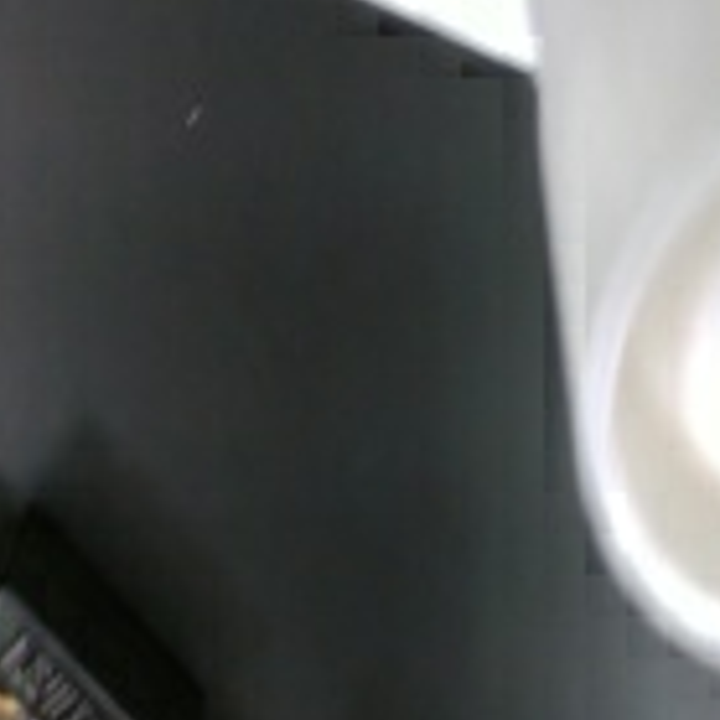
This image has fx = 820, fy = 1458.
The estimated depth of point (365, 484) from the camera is 36 centimetres.
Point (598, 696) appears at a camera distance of 39 centimetres.
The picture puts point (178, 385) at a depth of 36 centimetres.
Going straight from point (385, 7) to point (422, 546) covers 16 centimetres.
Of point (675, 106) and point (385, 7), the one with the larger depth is point (385, 7).
